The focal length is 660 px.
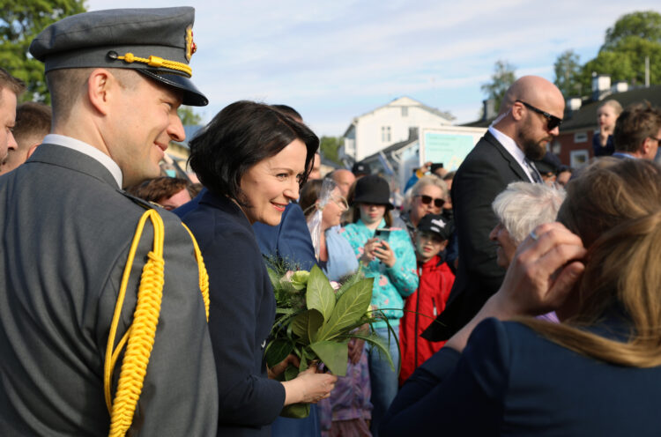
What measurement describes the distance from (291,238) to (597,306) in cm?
263

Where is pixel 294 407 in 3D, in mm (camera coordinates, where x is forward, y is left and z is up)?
(2760, 149, -787)

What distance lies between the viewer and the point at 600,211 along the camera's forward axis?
1536 millimetres

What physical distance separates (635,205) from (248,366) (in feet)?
4.39

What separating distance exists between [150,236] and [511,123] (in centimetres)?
320

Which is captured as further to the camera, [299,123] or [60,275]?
[299,123]

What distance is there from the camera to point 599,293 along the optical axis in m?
1.45

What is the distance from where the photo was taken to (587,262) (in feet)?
4.99

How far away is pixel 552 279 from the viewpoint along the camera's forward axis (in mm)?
1604

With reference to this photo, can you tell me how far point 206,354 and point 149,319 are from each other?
0.64ft

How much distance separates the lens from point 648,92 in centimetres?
3928

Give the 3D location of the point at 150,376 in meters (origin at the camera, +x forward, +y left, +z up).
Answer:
(1.60, 0.44, -0.38)

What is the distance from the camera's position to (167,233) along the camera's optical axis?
66.9 inches

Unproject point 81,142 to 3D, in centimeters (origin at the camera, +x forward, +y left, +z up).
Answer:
(178, 67, 20)

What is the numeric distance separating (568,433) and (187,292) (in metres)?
0.95

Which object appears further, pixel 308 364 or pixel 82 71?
pixel 308 364

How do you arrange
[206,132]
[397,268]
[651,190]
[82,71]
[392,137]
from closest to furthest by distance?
[651,190]
[82,71]
[206,132]
[397,268]
[392,137]

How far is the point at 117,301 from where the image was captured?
5.22 ft

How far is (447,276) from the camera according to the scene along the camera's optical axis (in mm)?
6152

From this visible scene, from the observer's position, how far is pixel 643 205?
1.46 m

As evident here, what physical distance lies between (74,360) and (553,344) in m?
1.12

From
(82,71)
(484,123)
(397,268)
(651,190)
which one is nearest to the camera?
(651,190)

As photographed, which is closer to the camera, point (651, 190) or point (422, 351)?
point (651, 190)
